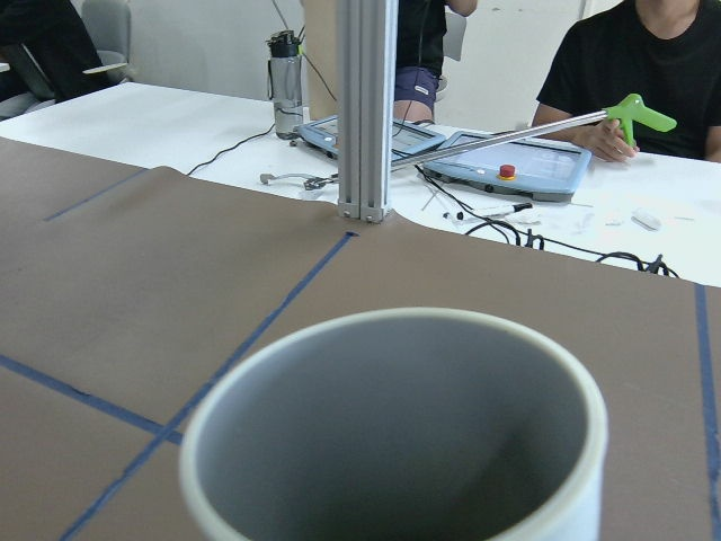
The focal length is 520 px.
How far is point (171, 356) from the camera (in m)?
0.488
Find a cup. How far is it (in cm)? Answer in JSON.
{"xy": [399, 423], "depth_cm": 12.0}
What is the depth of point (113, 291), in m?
0.575
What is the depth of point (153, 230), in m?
0.687
